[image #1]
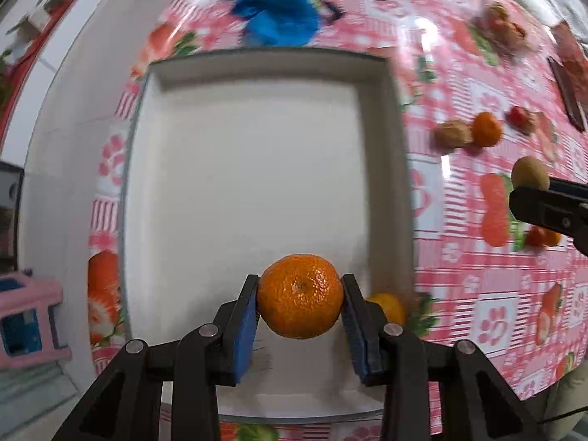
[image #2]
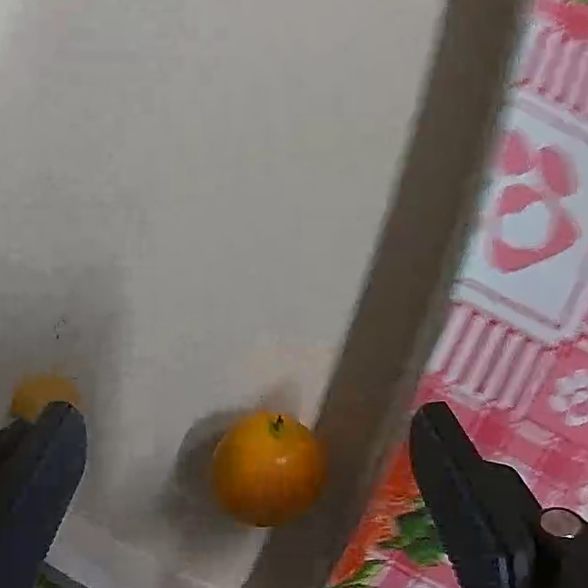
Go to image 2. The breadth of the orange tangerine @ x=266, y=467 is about 3.3 cm.
